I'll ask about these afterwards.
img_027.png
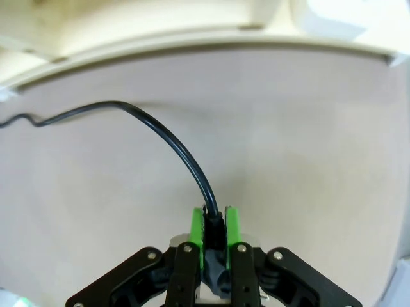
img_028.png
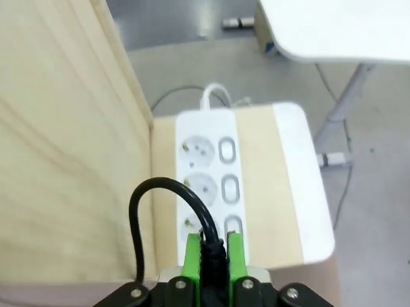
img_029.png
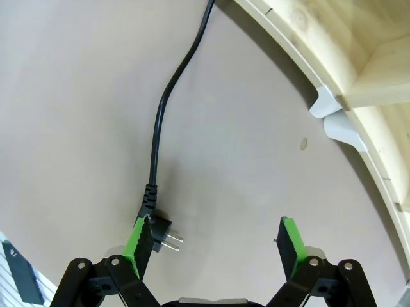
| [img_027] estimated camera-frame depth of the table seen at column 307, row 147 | 24.4 centimetres |
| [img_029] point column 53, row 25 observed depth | 20.6 centimetres |
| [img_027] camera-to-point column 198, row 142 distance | 25.2 centimetres |
